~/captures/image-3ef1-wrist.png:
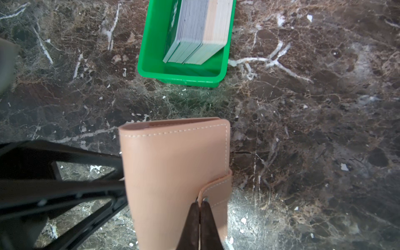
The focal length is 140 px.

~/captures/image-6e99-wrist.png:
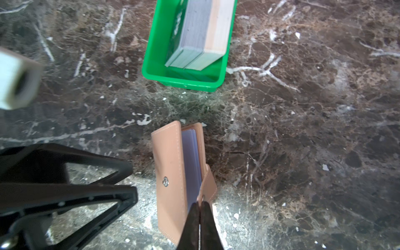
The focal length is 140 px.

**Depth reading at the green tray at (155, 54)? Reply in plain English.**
I'd estimate 17.4 centimeters.

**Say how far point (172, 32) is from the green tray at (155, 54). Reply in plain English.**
My estimate is 4.3 centimeters.

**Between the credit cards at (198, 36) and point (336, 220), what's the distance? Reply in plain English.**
Straight line: 24.3 centimeters.

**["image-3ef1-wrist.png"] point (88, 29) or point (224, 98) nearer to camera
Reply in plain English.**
Point (224, 98) is closer to the camera.

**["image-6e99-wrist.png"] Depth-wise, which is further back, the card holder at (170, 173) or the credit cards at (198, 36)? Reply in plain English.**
The credit cards is deeper.

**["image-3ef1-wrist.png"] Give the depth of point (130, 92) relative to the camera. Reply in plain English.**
About 20.0 centimeters.

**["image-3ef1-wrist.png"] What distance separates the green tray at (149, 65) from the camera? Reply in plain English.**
The camera is 16.0 centimeters from the green tray at (149, 65).

